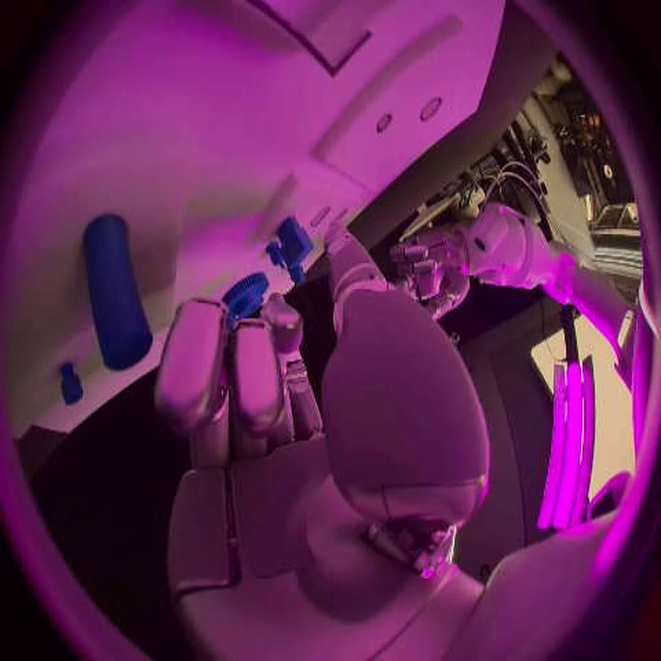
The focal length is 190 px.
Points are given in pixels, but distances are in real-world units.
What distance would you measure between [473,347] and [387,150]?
309.6 cm

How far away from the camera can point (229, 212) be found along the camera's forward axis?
8.8cm

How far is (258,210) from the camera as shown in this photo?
4.12 inches

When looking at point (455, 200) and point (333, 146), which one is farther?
point (455, 200)

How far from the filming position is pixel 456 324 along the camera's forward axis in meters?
2.42

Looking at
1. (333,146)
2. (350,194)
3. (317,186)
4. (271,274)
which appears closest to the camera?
(333,146)

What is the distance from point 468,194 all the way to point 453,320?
1885 millimetres

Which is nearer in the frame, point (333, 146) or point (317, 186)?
point (333, 146)

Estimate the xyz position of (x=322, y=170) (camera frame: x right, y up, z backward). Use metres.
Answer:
(-0.001, 0.086, -0.109)

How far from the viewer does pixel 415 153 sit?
0.15 m

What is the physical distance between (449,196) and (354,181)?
1.60 meters

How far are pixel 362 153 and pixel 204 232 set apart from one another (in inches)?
4.52

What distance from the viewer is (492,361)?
192.7 centimetres

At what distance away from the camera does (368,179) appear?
0.516ft

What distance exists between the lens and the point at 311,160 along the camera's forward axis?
0.312ft

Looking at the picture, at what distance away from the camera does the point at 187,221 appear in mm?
69

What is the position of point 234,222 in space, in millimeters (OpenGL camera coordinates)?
(-55, 52, -98)

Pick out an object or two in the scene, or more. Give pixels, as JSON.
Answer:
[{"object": "tiny peg", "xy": [69, 382]}, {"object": "blue cylinder", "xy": [114, 289]}]
